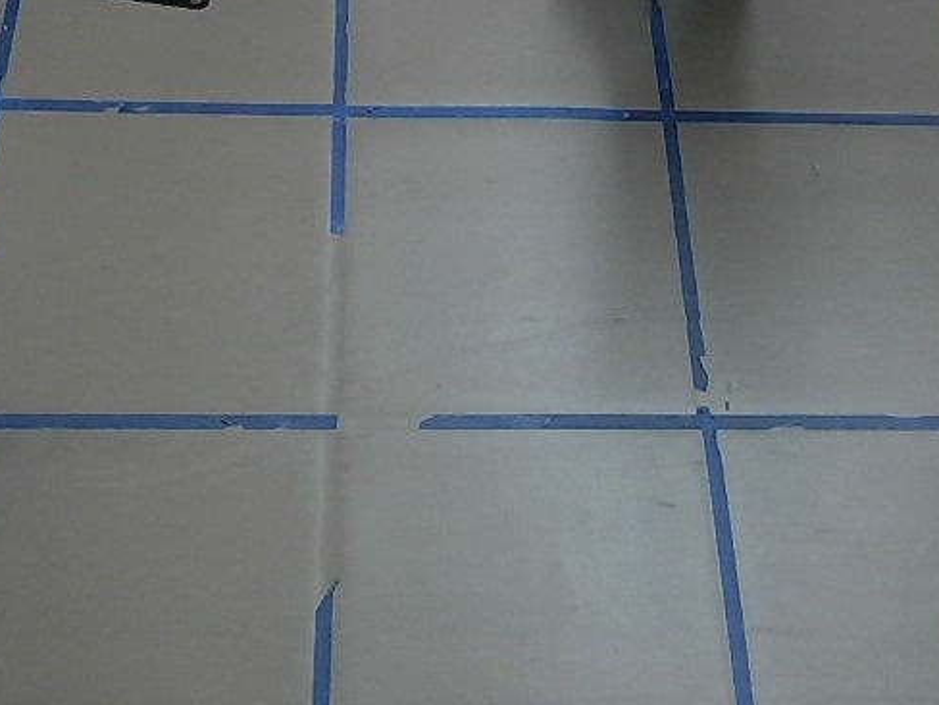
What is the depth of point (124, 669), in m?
0.770
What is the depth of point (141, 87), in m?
0.977
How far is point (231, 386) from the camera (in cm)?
86.0
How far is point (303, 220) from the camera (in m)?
0.923
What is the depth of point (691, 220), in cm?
93.7
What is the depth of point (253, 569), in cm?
80.3
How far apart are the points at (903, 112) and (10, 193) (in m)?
0.644
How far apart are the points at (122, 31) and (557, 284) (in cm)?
37.6
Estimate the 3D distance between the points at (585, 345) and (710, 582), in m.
0.169
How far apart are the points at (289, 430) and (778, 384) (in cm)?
31.9
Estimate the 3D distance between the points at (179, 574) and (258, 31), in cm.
40.6
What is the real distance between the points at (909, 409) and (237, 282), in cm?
44.9
